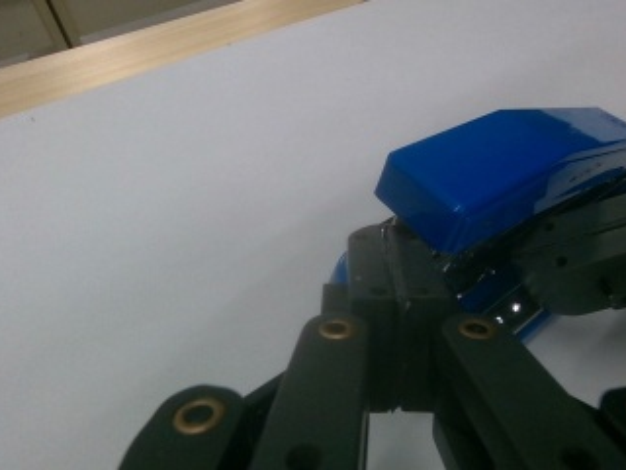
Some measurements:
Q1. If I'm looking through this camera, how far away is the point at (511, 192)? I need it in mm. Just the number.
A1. 86

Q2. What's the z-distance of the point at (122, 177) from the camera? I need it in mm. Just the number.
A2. 182

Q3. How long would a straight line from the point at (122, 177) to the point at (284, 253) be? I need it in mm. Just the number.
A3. 81

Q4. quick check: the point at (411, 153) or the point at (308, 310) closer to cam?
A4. point at (411, 153)

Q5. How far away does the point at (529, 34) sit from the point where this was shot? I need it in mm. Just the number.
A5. 261

